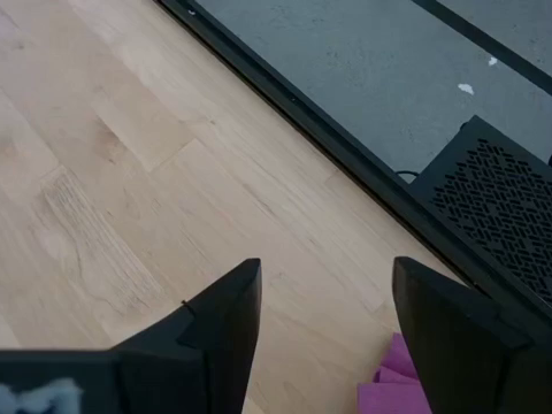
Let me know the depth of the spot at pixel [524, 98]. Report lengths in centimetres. It's about 128.2 cm away.
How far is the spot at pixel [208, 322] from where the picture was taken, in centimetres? The camera is 6.7 cm from the spot at pixel [208, 322].
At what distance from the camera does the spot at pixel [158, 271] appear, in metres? I'd say 0.272 m.
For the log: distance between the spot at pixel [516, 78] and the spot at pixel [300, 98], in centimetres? Roughly 138.5 cm.
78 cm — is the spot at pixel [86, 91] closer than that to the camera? Yep.
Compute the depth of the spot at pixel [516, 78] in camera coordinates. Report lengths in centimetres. Roughly 131.5 cm.
